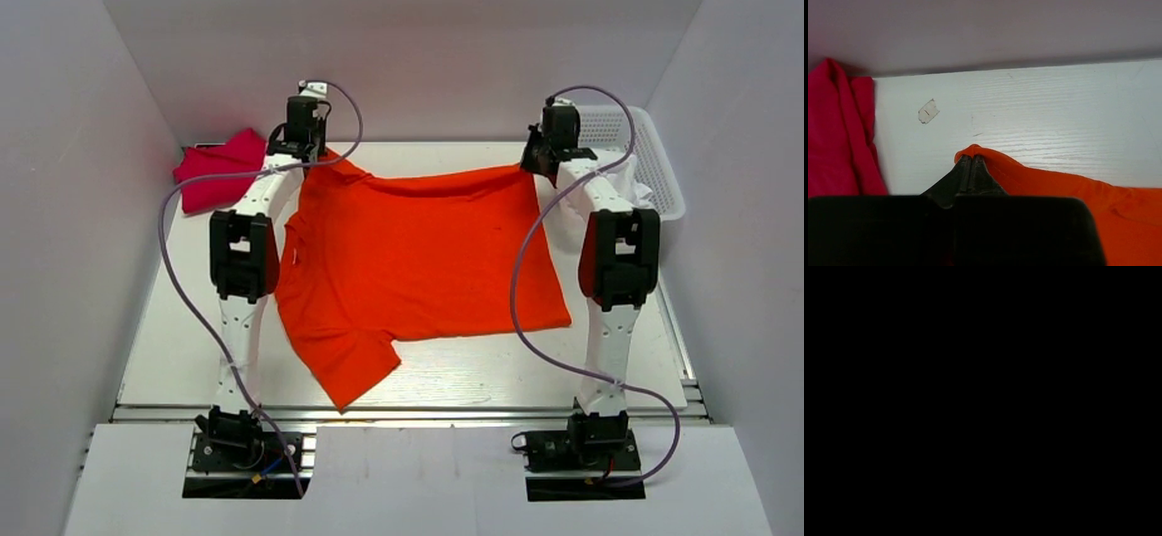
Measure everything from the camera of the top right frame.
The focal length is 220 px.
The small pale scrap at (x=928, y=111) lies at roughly 27.3 centimetres from the camera.
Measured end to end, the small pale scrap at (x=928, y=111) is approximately 2.8 centimetres.
